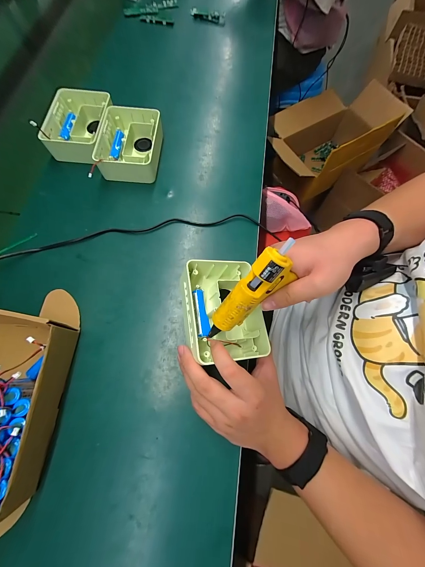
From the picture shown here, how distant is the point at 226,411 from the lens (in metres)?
0.261

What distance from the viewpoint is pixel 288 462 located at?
0.283m

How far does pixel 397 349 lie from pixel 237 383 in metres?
0.200

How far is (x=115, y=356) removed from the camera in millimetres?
350

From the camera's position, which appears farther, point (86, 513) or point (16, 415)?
point (86, 513)

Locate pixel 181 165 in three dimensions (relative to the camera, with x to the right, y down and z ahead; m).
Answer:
(-0.065, -0.242, 0.470)

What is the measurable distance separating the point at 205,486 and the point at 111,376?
0.193 metres

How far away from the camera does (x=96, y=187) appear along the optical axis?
45.2 cm

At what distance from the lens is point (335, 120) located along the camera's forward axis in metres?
0.987

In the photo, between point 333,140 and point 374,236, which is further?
point 333,140

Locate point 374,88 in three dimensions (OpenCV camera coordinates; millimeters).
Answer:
(648, -781, 909)

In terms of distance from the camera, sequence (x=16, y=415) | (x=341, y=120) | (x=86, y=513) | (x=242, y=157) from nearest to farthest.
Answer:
(x=16, y=415)
(x=86, y=513)
(x=242, y=157)
(x=341, y=120)

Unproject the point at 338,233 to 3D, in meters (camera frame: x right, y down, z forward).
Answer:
(0.155, -0.061, 0.280)

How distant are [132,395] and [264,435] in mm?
188

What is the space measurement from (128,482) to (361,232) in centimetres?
42.9

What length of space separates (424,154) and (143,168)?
121.0 cm

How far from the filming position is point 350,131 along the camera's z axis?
1036 millimetres

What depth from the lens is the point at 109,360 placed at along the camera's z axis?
1.142ft

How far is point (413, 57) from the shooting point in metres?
1.236

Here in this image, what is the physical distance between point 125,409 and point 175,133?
556 millimetres

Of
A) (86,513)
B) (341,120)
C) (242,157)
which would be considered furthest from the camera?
(341,120)

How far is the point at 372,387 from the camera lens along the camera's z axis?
284 millimetres
